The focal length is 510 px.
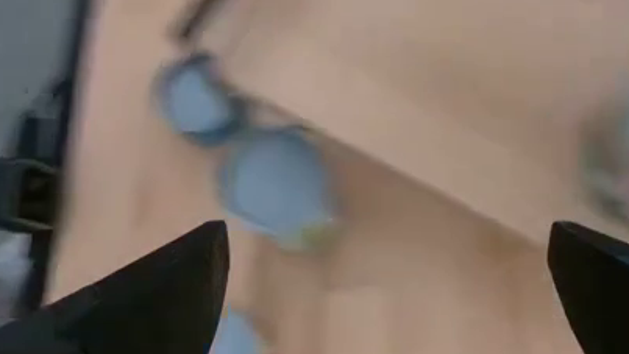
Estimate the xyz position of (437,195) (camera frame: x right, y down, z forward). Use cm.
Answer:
(5.4, 0.8, 21.8)

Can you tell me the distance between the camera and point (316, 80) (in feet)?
0.777

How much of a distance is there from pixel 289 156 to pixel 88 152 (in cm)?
19.5

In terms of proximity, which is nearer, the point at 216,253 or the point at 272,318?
the point at 216,253

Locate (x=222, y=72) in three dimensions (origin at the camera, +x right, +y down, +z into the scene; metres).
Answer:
(-0.043, -0.050, 0.244)

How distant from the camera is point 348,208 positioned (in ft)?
1.201

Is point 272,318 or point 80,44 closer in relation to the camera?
point 272,318

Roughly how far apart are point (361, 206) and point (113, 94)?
0.222 m

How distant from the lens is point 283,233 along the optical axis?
28.7cm

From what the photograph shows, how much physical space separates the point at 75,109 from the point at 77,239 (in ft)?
0.349

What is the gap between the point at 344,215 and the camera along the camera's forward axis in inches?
14.37

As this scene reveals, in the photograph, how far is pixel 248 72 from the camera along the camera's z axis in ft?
0.794

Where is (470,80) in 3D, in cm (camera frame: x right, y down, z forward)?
(7.2, -4.4, 22.7)

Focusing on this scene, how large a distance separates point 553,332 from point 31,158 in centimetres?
37.5

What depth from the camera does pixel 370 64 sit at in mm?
235

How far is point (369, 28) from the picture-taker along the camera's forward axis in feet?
0.790

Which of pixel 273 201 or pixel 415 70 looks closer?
pixel 415 70

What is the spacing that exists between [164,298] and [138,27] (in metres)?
0.405

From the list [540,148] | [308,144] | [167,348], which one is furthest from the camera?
[308,144]

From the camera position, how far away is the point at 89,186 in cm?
39.9

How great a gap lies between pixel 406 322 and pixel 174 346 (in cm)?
27.9

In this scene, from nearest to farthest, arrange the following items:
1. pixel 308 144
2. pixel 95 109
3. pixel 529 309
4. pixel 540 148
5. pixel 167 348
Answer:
pixel 167 348
pixel 540 148
pixel 308 144
pixel 529 309
pixel 95 109

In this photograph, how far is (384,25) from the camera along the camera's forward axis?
0.240 m
